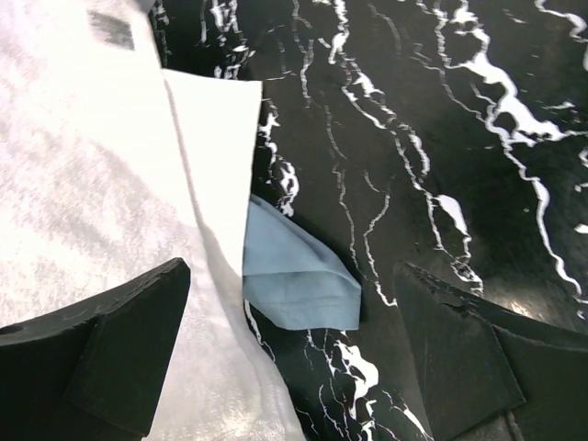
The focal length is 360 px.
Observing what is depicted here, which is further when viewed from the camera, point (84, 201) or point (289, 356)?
point (289, 356)

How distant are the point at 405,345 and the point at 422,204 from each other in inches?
3.69

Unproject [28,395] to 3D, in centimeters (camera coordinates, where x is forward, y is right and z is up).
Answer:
(6.2, -4.7, -3.0)

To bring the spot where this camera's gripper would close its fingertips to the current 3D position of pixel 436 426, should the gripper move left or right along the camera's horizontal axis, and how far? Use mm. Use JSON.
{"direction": "right", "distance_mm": 44}

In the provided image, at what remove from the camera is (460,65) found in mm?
201

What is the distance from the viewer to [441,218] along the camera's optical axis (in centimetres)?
21.4

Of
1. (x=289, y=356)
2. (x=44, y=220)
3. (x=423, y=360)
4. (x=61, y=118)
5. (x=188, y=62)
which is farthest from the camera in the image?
(x=188, y=62)

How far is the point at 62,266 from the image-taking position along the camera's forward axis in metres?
0.202

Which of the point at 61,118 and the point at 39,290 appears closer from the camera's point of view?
the point at 39,290

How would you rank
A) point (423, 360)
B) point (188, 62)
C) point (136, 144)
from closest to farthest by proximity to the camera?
point (423, 360), point (136, 144), point (188, 62)

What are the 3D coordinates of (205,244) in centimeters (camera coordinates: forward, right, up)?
(27.6, -6.9, -1.6)

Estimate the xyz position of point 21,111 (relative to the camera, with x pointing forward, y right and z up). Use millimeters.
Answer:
(218, -169, 69)

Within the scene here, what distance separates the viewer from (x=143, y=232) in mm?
244

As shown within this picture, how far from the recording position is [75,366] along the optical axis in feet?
0.245

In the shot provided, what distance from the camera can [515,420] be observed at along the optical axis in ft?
0.229

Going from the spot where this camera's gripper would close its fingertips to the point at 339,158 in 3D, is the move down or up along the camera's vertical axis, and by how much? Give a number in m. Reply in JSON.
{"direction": "up", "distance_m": 0.066}

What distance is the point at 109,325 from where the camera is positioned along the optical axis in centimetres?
8.8

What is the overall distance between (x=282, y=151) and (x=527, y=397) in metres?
0.246

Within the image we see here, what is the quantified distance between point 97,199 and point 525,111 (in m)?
0.254

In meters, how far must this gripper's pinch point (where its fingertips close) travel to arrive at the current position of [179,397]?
0.105

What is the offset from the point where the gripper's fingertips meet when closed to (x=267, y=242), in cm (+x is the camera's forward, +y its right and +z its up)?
(12.6, -1.9, 0.5)

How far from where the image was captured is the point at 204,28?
336 mm

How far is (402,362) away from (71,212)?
0.757ft

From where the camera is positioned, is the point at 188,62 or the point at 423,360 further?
the point at 188,62

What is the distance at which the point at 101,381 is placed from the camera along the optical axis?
8.5 cm

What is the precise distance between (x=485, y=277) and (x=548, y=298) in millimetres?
31

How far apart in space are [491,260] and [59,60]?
0.309 meters
